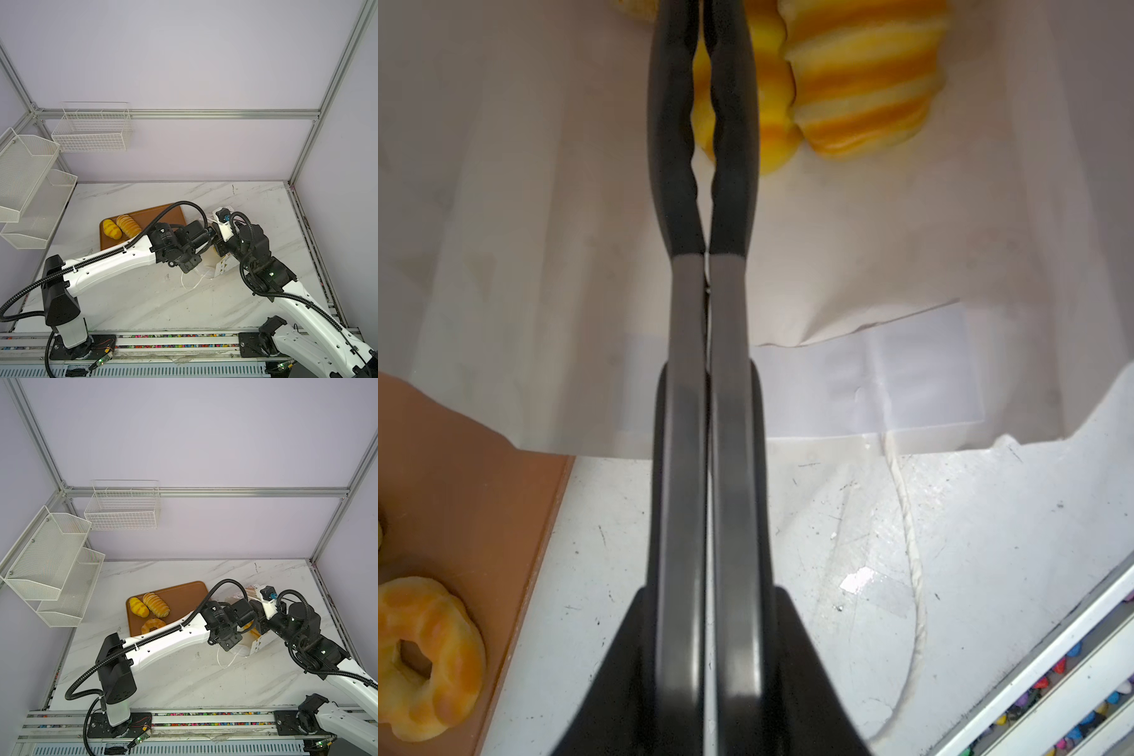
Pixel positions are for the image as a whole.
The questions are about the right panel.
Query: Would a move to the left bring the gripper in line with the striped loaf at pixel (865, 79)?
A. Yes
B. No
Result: B
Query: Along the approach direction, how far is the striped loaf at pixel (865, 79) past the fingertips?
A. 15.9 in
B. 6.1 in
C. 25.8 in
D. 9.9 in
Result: B
